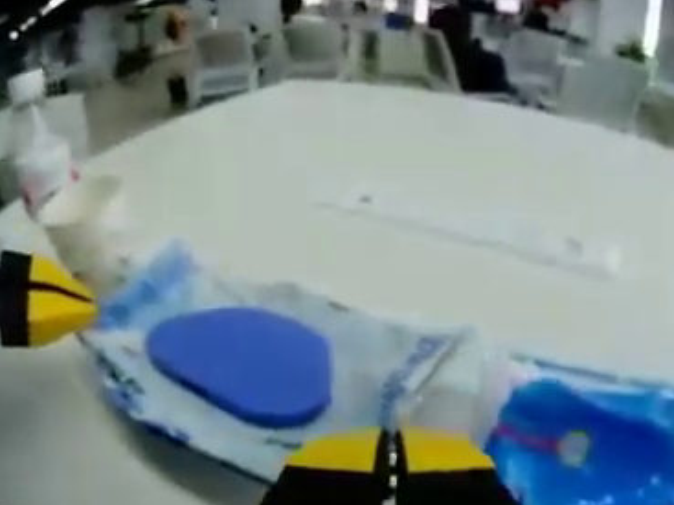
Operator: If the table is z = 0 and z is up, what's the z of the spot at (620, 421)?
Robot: About 2.8 centimetres
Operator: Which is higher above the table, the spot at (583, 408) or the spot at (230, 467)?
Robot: The spot at (583, 408)
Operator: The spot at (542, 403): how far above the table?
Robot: About 3.9 centimetres
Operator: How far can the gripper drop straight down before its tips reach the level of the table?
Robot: About 5.1 centimetres
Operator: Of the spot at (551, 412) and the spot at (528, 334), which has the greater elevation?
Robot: The spot at (551, 412)
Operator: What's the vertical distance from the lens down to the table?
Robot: About 17.0 centimetres
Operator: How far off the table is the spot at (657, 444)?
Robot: About 2.2 centimetres
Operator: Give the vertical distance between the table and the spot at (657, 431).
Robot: About 2.6 centimetres
